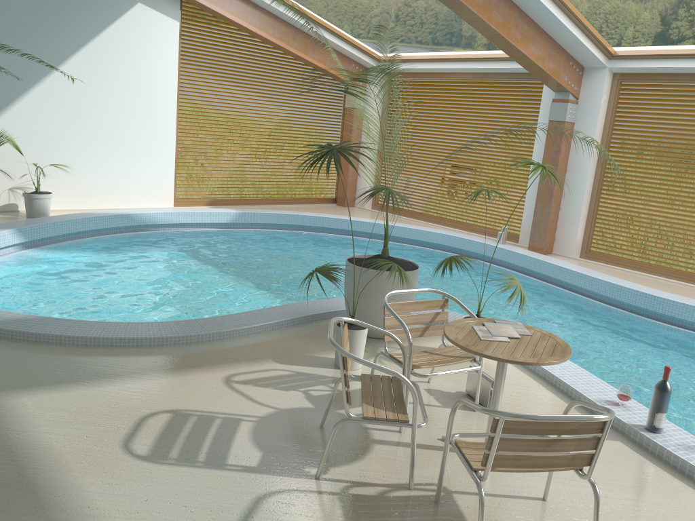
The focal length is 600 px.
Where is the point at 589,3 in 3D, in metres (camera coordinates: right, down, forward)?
(6.38, -6.77, 15.87)

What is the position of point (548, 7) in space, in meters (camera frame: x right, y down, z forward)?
(2.65, -3.33, 7.92)

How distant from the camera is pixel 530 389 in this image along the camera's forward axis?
178 inches

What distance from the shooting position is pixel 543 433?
2.54 meters

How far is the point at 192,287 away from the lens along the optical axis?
7169 mm

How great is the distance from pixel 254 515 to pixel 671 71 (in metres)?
8.89

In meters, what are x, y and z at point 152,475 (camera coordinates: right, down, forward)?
(-0.98, 1.08, 3.02)

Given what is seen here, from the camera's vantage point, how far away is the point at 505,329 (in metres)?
3.51

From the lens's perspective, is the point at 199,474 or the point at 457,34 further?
the point at 457,34

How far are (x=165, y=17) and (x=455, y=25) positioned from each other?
32.3 ft

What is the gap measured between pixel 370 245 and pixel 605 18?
10082 mm

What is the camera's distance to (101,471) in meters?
3.01

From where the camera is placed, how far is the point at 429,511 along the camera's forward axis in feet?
9.66

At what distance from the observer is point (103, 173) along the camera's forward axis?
1015 cm

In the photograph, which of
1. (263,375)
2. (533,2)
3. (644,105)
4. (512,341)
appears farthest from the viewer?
(644,105)

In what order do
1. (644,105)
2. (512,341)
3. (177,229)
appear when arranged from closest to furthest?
(512,341) → (644,105) → (177,229)

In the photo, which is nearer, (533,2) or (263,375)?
(263,375)

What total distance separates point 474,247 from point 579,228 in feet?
5.68

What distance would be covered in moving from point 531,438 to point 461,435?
20.2 inches

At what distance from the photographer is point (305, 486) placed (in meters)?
3.04

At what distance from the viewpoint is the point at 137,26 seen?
9.99 meters

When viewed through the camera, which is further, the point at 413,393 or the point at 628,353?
the point at 628,353

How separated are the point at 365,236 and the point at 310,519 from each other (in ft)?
29.2
